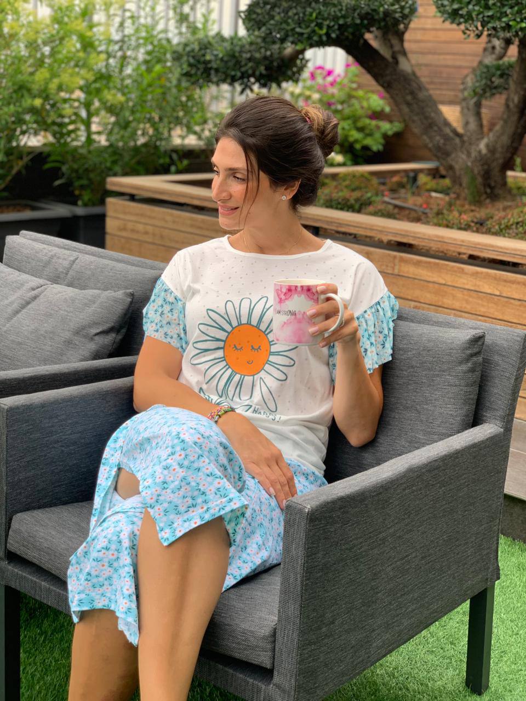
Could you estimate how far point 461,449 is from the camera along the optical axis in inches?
64.1

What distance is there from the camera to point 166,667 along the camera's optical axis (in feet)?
4.47

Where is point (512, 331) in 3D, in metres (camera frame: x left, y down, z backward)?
(-0.50, -0.04, -1.78)

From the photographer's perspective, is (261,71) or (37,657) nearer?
(37,657)

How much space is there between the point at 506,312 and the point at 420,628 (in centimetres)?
163

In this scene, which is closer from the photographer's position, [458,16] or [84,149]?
[458,16]

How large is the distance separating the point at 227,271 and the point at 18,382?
551 mm

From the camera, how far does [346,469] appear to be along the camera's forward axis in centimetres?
188

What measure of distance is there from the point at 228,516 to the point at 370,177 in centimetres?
389

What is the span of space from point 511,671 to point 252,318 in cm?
102

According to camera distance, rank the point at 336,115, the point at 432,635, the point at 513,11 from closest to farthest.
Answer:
the point at 432,635
the point at 513,11
the point at 336,115

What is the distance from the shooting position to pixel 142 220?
436cm

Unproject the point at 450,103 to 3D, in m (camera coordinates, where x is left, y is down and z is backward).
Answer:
(-1.38, -1.82, -6.52)

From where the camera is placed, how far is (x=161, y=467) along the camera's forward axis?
4.74ft

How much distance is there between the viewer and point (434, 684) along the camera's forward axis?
195 centimetres

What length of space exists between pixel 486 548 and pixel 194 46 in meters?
3.19

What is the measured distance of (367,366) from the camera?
176 centimetres

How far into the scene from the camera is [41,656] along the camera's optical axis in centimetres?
196

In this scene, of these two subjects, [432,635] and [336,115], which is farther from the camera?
[336,115]

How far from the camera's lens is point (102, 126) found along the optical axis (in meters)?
5.20

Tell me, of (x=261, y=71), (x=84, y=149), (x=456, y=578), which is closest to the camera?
(x=456, y=578)

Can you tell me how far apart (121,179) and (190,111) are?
1143mm

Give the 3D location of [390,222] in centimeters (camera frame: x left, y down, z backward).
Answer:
(-51, -51, -350)
